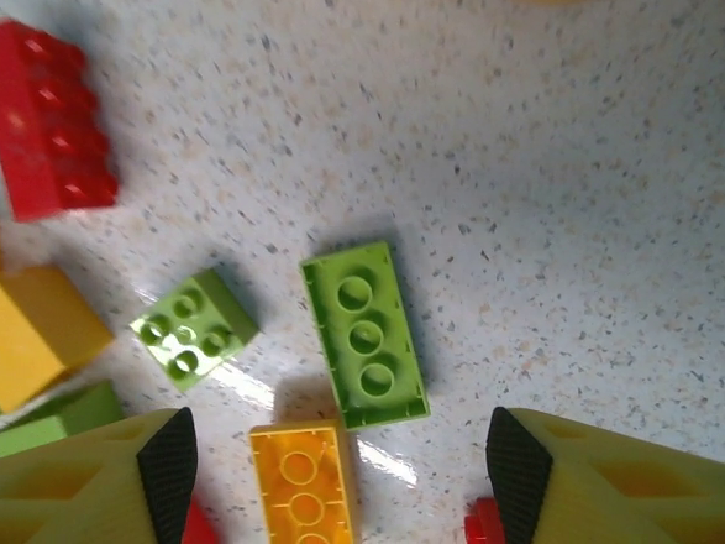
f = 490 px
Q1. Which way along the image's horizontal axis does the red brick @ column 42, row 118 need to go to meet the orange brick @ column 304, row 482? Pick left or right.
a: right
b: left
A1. a

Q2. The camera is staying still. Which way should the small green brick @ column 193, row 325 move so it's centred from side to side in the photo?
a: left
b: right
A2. b

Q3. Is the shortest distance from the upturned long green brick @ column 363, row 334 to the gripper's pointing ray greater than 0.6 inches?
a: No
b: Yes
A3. b

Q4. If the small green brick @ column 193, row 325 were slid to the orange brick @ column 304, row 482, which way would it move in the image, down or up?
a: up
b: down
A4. b

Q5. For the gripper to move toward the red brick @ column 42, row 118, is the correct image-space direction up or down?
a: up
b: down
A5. a

